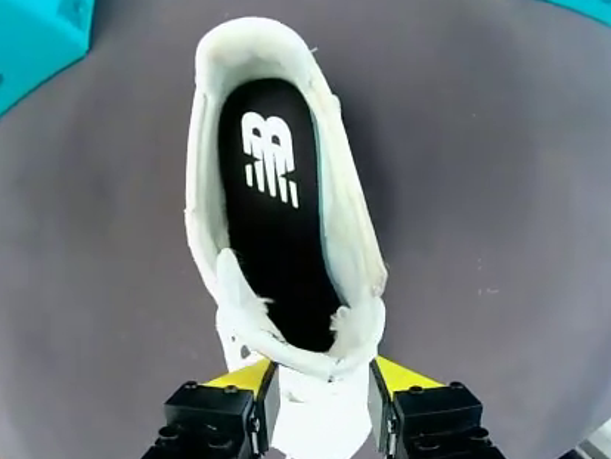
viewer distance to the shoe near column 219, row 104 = 5in.
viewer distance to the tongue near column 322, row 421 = 7in.
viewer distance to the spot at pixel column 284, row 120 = 7in.
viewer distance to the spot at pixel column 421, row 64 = 8in.
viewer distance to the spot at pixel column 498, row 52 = 8in.
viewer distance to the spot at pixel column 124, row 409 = 9in.
